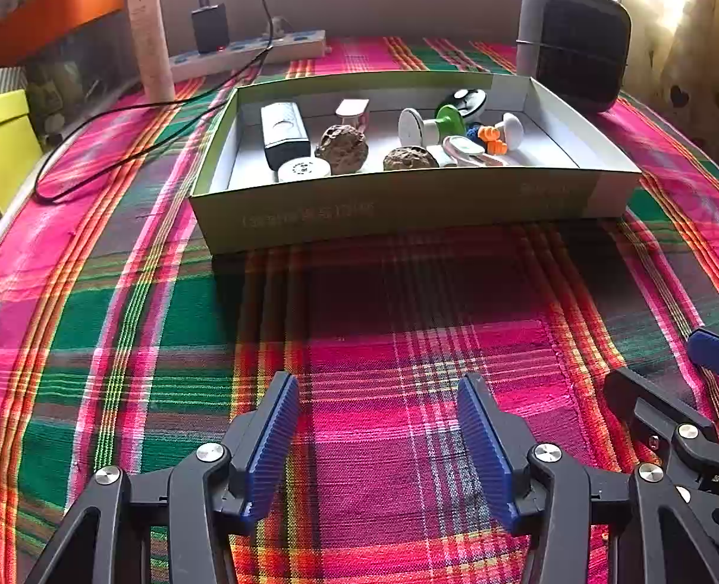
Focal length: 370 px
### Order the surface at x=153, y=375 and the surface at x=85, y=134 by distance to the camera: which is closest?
the surface at x=153, y=375

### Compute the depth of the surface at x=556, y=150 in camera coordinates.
around 229 millimeters

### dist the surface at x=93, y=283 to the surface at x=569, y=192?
around 261 millimeters

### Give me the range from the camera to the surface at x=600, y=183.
around 161 millimeters

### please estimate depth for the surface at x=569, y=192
around 165 millimeters

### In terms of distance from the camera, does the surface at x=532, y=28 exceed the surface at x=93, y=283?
yes

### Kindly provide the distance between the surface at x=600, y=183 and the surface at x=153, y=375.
around 236 millimeters

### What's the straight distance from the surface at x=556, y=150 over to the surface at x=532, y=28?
around 136 millimeters

